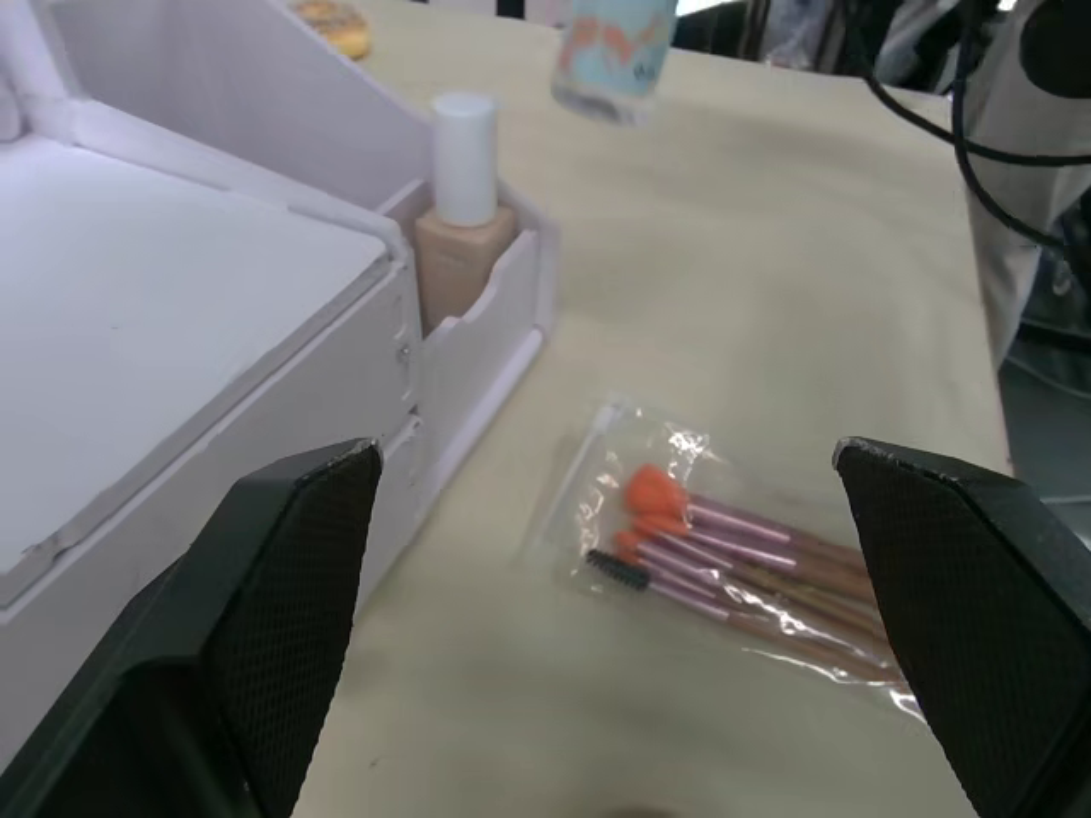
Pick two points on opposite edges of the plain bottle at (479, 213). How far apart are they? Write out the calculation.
Actual span ≈ 3.4 cm
Opposite edges: (428, 213), (513, 213)
Span in the image = 513 - 428 = 85 px
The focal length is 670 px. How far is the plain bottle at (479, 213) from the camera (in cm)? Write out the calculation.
Depth = focal length * actual span / span in the image = 670 * 3.4 / 85 = 26.8 cm
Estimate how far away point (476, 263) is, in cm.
25.6
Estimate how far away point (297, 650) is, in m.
0.070
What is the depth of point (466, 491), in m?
0.264
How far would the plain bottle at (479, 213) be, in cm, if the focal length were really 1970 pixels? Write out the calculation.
Depth = focal length * actual span / span in the image = 1970 * 3.4 / 85 = 78.8 cm
